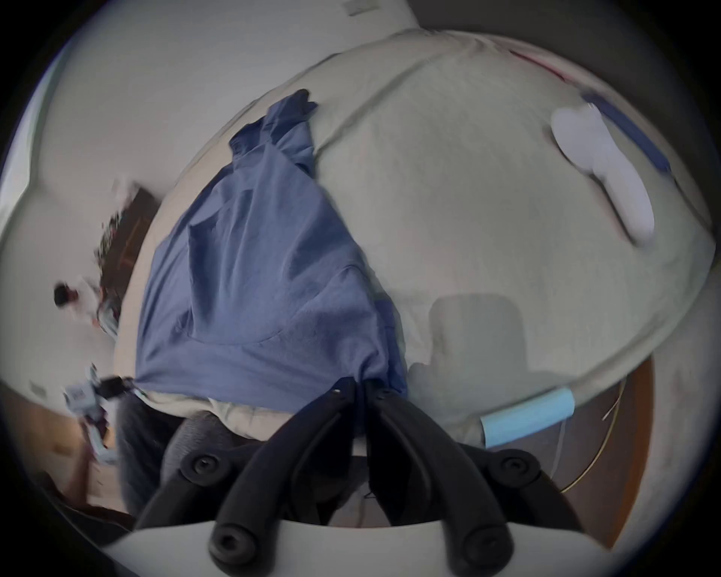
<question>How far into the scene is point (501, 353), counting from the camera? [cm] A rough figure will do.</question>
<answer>9 cm.</answer>
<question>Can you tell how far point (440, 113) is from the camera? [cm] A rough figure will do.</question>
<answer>16 cm.</answer>
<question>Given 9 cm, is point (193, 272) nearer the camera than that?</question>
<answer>No.</answer>
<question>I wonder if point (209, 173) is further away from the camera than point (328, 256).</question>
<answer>Yes.</answer>
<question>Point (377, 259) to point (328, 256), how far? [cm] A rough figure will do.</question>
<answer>4 cm.</answer>
